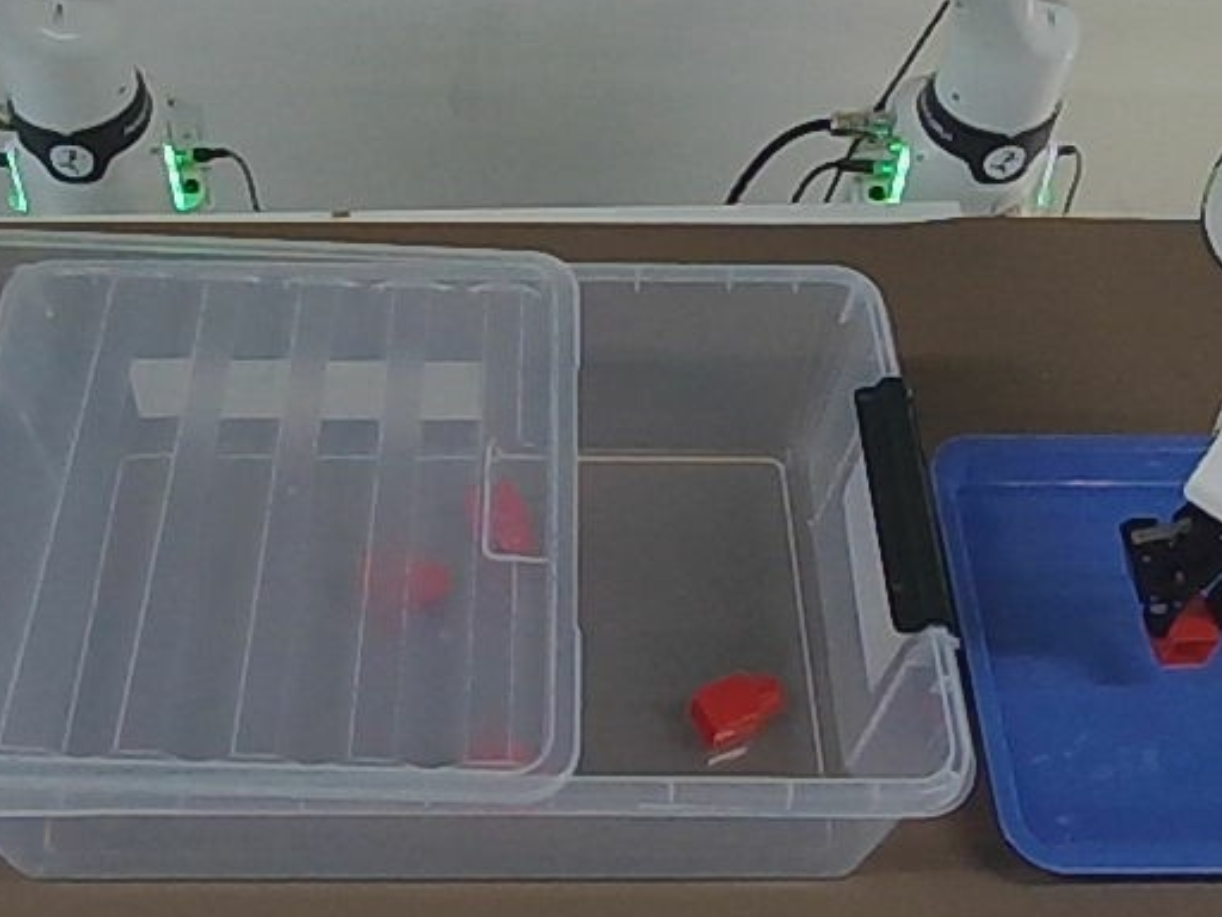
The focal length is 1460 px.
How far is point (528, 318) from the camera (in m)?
0.949
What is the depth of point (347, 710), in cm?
77.8
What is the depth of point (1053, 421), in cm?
113.1
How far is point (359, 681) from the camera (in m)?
0.791
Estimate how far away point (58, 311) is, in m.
0.958
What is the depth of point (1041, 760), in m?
0.960
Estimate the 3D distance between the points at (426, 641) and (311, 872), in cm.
20.3
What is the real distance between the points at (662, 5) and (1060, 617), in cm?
107.4
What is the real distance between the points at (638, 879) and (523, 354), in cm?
33.8
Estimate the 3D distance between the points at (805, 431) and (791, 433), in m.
0.012
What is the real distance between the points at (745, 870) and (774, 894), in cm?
2.3
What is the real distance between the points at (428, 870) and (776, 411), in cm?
44.5
